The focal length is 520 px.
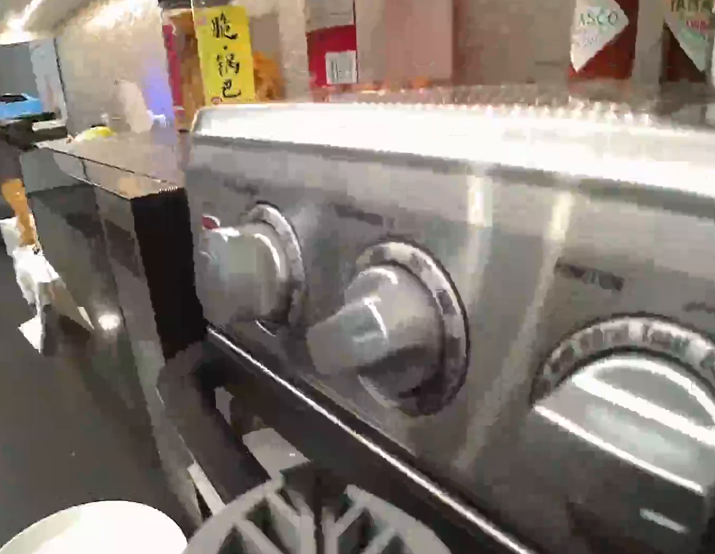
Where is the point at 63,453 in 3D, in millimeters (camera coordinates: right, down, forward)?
(-332, 194, 531)

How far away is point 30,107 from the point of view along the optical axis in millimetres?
1633

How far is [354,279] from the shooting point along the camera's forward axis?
0.486 ft

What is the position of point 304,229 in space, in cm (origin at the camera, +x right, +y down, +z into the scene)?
(-1.7, -1.6, 16.9)

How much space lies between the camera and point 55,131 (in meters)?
1.639

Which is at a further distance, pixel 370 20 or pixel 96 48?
pixel 96 48

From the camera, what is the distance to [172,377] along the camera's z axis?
23.5cm

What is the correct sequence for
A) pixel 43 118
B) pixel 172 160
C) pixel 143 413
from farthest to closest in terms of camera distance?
pixel 43 118, pixel 143 413, pixel 172 160

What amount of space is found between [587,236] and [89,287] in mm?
481

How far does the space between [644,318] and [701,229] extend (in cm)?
1.8

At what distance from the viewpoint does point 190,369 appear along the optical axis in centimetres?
24.0

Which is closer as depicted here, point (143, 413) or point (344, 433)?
point (344, 433)

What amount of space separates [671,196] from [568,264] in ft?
0.072

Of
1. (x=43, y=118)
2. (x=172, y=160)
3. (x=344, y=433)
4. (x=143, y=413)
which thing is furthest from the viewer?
(x=43, y=118)

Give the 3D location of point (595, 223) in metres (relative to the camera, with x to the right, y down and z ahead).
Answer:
(0.045, -0.011, 0.100)

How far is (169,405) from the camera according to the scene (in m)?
0.215

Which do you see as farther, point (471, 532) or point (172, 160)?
point (172, 160)

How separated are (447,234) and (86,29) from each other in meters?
1.802

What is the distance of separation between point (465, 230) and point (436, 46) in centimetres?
45.7

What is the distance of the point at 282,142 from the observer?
0.582ft

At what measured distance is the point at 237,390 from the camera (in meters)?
0.239

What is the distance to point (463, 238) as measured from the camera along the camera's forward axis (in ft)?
0.402

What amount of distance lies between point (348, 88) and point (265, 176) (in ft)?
1.092
